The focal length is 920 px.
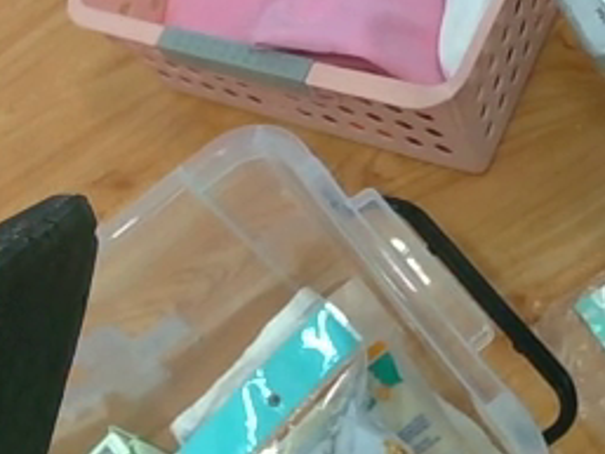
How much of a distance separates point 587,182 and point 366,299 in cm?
11.5

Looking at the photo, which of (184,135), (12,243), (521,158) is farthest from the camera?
(184,135)

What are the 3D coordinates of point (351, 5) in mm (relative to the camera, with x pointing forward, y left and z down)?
(372, -20, -91)

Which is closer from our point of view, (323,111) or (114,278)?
(114,278)

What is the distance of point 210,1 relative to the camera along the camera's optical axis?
457 millimetres

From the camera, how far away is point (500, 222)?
40.5cm

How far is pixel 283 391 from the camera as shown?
346 mm

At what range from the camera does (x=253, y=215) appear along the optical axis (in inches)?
13.59

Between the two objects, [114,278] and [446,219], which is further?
[446,219]

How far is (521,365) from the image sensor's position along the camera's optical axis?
0.376 m

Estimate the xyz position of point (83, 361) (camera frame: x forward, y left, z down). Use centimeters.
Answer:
(35.2, 8.0, 4.8)

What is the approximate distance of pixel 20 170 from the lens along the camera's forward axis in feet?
1.701

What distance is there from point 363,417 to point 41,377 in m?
0.211

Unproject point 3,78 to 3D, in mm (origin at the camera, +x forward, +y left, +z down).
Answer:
(555, 179, -90)

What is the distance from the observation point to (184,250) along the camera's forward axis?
0.342m

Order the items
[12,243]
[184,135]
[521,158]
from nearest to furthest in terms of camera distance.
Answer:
[12,243] < [521,158] < [184,135]

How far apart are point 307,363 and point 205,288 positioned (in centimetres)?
5.1

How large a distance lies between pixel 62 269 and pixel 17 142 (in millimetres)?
413

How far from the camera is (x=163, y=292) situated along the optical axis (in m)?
0.352

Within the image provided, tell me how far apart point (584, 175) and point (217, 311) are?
0.169m

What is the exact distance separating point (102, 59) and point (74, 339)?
0.411m

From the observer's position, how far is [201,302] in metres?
0.369

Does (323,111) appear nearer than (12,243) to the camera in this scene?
No
